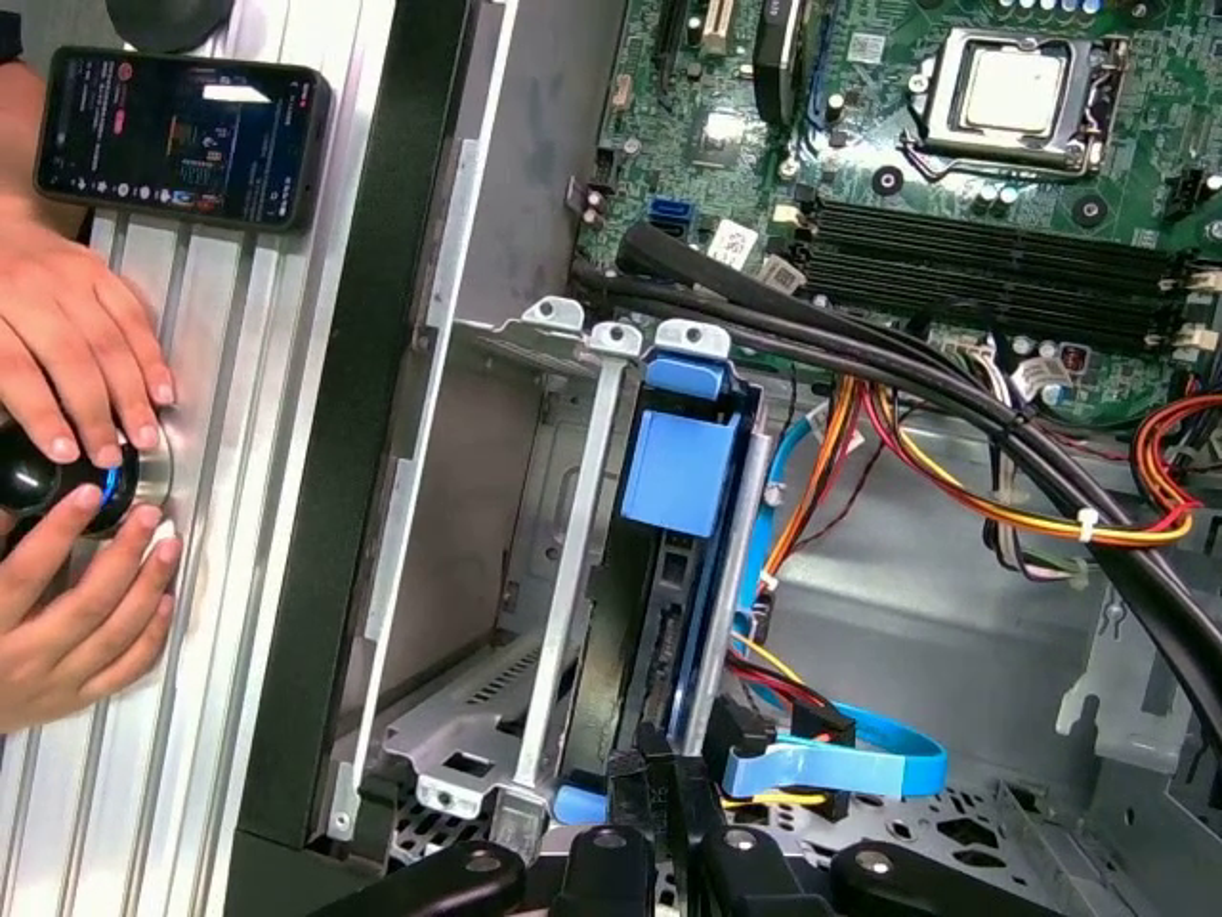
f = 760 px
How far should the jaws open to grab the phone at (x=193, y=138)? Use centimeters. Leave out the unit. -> 8
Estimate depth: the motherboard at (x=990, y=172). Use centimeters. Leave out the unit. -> 29
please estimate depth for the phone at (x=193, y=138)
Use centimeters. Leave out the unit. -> 37
